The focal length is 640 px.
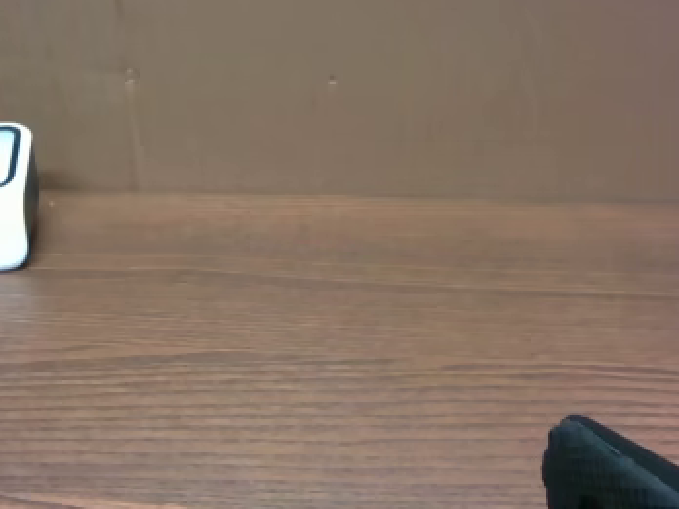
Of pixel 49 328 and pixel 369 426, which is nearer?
pixel 369 426

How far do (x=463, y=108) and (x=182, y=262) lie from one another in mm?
298

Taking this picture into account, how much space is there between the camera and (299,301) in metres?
0.46

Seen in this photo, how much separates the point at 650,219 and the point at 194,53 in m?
0.44

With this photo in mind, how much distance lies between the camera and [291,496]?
0.31 metres

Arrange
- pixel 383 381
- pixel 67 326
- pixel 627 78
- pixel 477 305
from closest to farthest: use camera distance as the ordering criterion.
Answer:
1. pixel 383 381
2. pixel 67 326
3. pixel 477 305
4. pixel 627 78

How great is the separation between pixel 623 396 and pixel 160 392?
26.9 centimetres

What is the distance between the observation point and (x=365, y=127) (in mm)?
610

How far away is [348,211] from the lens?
0.60 metres

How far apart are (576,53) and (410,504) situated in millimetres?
436

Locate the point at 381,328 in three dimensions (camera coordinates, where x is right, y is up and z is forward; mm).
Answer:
(26, -50, 441)

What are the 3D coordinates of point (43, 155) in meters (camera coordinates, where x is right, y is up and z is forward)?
(-0.304, 0.102, 0.609)

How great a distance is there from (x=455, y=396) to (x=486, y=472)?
0.06 m

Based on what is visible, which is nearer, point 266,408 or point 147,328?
point 266,408

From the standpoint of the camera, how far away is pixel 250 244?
53.5cm

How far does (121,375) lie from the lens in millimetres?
379

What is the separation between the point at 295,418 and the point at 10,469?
0.501 ft

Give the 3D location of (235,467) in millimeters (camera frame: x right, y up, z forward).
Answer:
(-54, -108, 326)

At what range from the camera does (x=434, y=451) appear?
34.8 centimetres

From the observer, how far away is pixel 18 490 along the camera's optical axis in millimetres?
300

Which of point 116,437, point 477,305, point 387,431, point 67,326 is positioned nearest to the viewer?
point 116,437

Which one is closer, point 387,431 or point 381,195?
point 387,431

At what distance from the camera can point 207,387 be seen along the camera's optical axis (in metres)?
0.38
